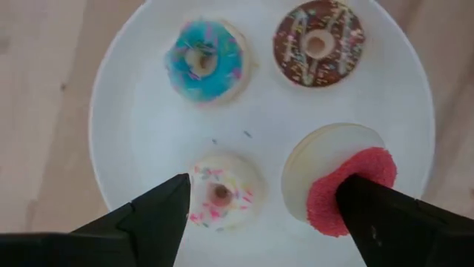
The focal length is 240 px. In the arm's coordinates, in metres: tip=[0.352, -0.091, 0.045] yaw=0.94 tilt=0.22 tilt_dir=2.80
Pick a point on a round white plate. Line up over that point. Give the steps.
Round white plate: at (126, 111)
Going straight down, the gripper lands at: (259, 153)
Offset right in the image: about -0.086 m
Offset up in the image: about 0.028 m
Image right, in the arm's axes = (cos(yaw), sin(yaw)) = (cos(0.94), sin(0.94)) = (0.590, 0.808)
Image up, in the arm's axes = (-sin(yaw), cos(yaw)) = (-0.808, 0.590)
Move = offset right * image right + offset up * image up = -0.086 * (0.590, 0.808) + 0.028 * (-0.808, 0.590) = (-0.073, -0.053) m
New position = tip + move = (0.352, -0.091) + (-0.073, -0.053) = (0.279, -0.144) m
Length of the move = sqrt((-0.073)^2 + (-0.053)^2) = 0.090 m
Lined up before moving (within 0.02 m)? 0.090 >= 0.02, so no
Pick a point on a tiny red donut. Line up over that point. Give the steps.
Tiny red donut: at (324, 200)
Going straight down, the gripper lands at: (259, 153)
Offset right in the image: about 0.026 m
Offset up in the image: about -0.007 m
Image right, in the arm's axes = (cos(yaw), sin(yaw)) = (cos(0.94), sin(0.94)) = (0.590, 0.808)
Image up, in the arm's axes = (-sin(yaw), cos(yaw)) = (-0.808, 0.590)
Move = offset right * image right + offset up * image up = 0.026 * (0.590, 0.808) + (-0.007) * (-0.808, 0.590) = (0.021, 0.017) m
New position = tip + move = (0.352, -0.091) + (0.021, 0.017) = (0.373, -0.074) m
Length of the move = sqrt(0.021^2 + 0.017^2) = 0.027 m
Lined up before moving (within 0.02 m)? 0.027 >= 0.02, so no
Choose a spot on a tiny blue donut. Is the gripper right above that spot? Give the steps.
Tiny blue donut: at (204, 63)
Going straight down, the gripper lands at: (259, 153)
Offset right in the image: about -0.034 m
Offset up in the image: about 0.057 m
Image right, in the arm's axes = (cos(yaw), sin(yaw)) = (cos(0.94), sin(0.94)) = (0.590, 0.808)
Image up, in the arm's axes = (-sin(yaw), cos(yaw)) = (-0.808, 0.590)
Move = offset right * image right + offset up * image up = -0.034 * (0.590, 0.808) + 0.057 * (-0.808, 0.590) = (-0.066, 0.006) m
New position = tip + move = (0.352, -0.091) + (-0.066, 0.006) = (0.286, -0.085) m
Length of the move = sqrt((-0.066)^2 + 0.006^2) = 0.066 m
Lined up (within 0.02 m)? 0.066 >= 0.02, so no
